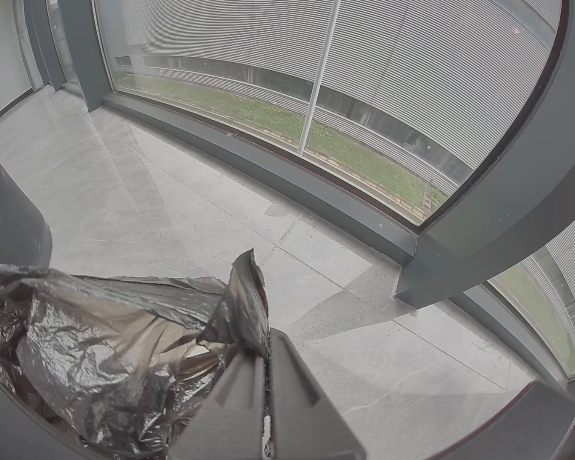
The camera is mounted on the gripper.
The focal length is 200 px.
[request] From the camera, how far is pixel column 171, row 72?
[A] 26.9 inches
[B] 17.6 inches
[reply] [B]
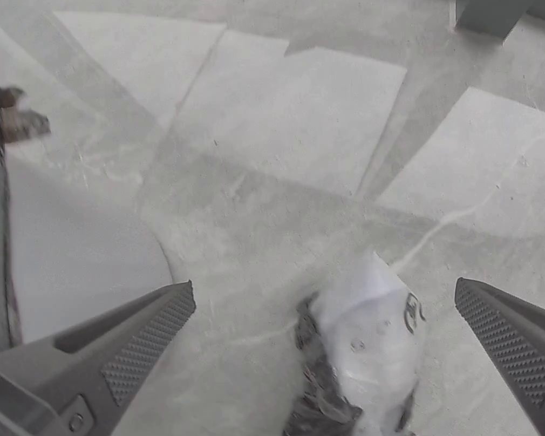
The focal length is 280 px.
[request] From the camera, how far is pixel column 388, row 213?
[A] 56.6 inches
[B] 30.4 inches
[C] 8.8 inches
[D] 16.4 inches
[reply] [C]
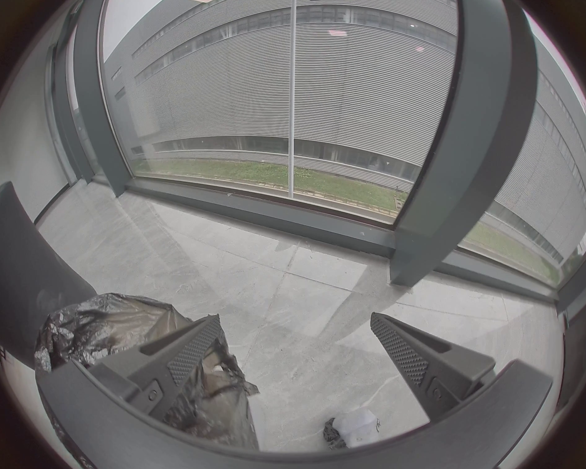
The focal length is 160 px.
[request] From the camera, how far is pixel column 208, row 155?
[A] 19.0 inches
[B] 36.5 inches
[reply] [A]
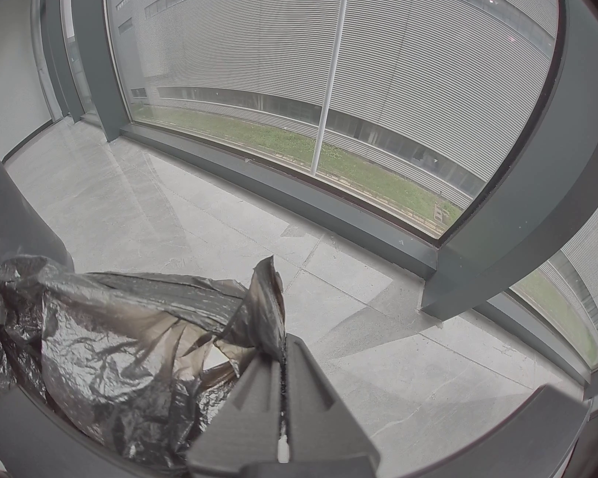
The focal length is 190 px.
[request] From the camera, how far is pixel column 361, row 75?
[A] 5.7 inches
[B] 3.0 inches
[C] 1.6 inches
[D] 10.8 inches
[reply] [D]
